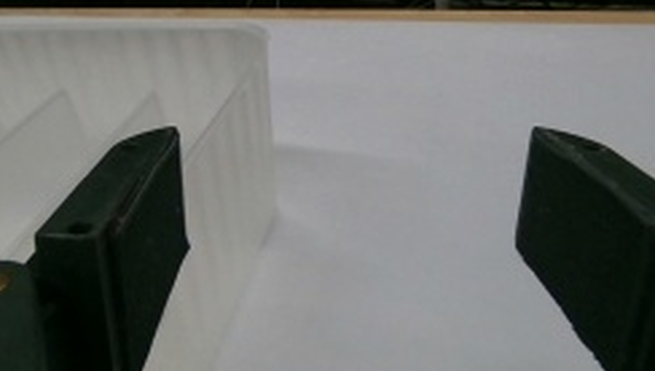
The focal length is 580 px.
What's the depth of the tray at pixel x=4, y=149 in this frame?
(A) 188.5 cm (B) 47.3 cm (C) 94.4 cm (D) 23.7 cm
D
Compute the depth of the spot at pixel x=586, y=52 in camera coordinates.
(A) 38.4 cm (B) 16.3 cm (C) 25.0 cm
A
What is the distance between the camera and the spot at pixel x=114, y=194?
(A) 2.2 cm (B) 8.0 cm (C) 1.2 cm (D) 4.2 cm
B
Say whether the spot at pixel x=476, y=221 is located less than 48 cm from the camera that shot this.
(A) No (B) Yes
B
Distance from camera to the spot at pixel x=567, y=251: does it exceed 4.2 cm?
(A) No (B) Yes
B
